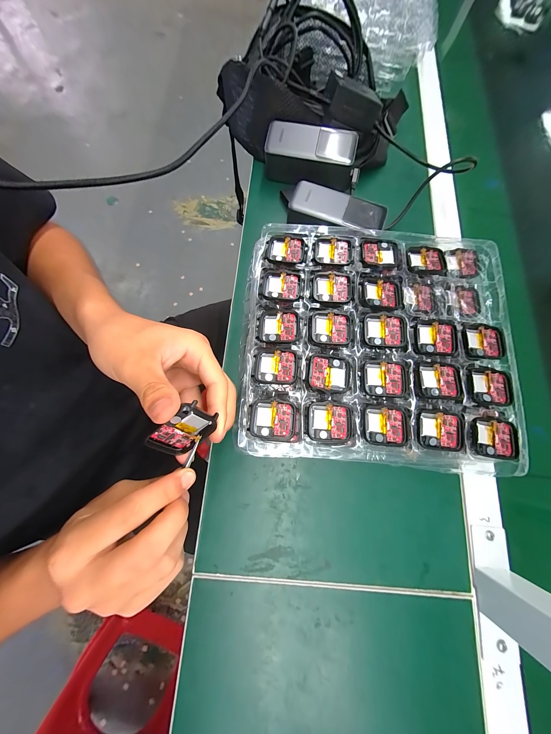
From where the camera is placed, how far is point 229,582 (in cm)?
25.2

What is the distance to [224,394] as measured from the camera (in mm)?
194

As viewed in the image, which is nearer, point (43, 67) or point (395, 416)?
point (395, 416)

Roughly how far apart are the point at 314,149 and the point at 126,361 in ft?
1.26

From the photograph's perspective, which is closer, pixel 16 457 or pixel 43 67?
pixel 16 457

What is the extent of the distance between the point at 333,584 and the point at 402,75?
0.82 m

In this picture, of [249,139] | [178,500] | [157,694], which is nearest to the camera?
[178,500]

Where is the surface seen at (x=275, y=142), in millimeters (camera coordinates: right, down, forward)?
(1, -324, 346)

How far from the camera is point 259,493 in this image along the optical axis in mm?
275

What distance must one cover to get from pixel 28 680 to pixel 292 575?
4.428ft

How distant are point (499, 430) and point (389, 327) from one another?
0.15 meters

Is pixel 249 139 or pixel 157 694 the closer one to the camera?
pixel 249 139

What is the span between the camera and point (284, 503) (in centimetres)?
27.3

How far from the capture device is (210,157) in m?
1.31

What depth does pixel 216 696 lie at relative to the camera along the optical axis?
23.0 centimetres

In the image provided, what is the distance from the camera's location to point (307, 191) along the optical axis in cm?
32.7

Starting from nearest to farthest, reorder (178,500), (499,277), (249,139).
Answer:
(178,500) < (499,277) < (249,139)

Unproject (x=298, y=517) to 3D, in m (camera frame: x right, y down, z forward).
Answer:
(0.026, 0.170, 0.269)

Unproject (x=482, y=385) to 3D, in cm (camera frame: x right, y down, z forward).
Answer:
(21.5, 1.9, 25.0)

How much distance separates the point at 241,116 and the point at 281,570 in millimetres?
621

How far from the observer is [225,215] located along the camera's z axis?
3.967 feet

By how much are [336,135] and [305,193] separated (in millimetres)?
112

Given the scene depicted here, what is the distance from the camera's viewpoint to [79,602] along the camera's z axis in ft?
0.47
